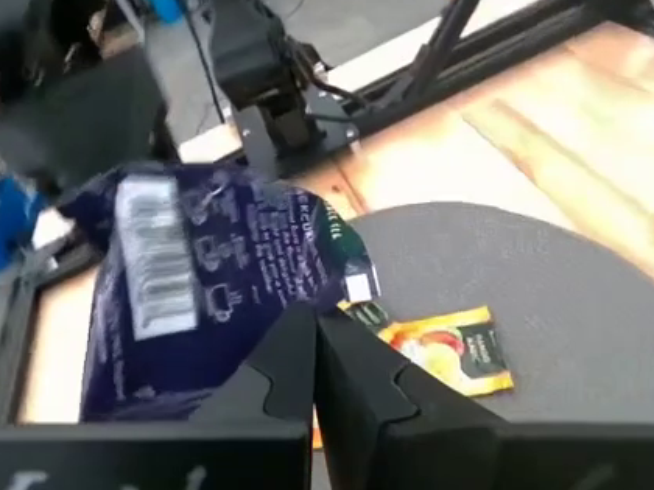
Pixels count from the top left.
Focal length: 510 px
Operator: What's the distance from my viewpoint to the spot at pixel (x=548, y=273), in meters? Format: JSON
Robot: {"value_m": 0.390}
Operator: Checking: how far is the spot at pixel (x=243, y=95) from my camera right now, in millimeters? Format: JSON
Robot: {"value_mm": 501}
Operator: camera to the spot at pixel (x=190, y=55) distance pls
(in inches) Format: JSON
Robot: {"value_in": 130.5}
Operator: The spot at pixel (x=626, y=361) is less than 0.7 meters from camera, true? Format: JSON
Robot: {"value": true}
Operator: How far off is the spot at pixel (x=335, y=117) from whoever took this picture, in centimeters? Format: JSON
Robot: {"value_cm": 53.5}
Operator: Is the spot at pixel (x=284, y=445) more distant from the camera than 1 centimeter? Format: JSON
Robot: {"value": true}
